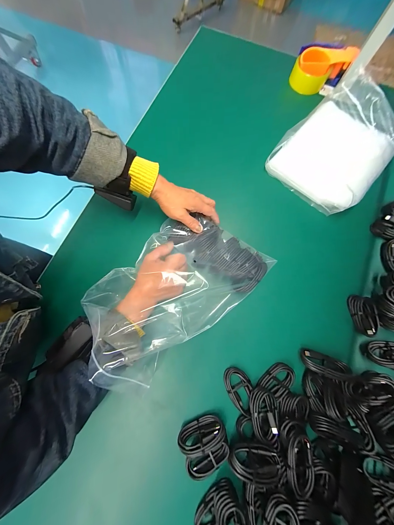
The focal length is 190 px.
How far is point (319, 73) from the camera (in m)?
0.46
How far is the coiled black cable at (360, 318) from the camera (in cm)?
35.9
